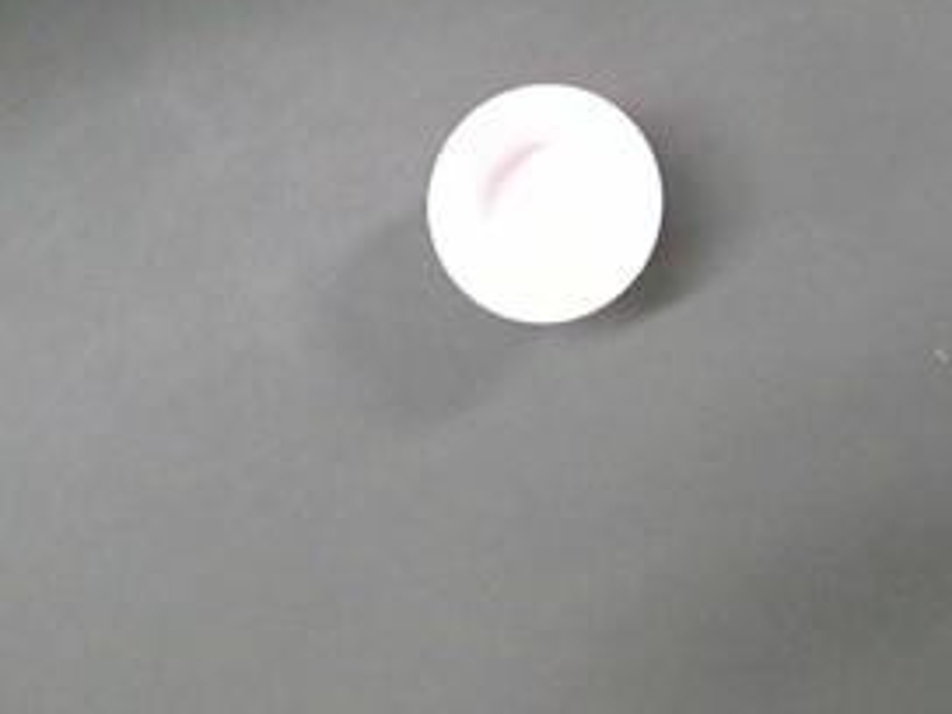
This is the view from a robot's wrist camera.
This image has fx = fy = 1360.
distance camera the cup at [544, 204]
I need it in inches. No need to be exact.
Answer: 18
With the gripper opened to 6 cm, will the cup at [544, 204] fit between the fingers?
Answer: no
